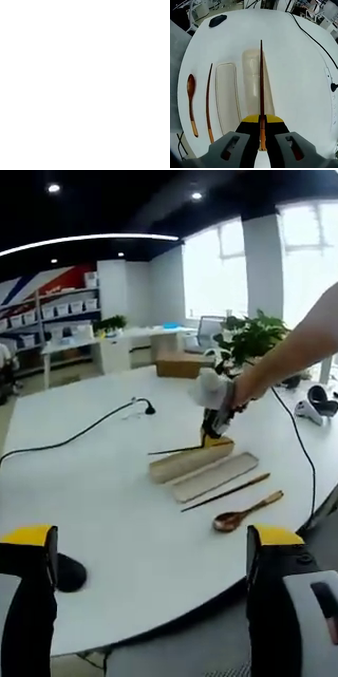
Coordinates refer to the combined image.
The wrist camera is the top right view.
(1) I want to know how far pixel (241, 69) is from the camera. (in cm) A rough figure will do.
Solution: 18cm
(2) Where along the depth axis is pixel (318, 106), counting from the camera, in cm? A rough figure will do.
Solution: 16cm
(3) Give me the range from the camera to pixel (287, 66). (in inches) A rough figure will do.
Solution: 7in
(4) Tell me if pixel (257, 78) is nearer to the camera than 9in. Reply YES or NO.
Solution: YES
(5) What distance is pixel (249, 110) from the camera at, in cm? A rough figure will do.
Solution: 16cm
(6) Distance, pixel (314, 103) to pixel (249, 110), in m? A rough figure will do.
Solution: 0.19m
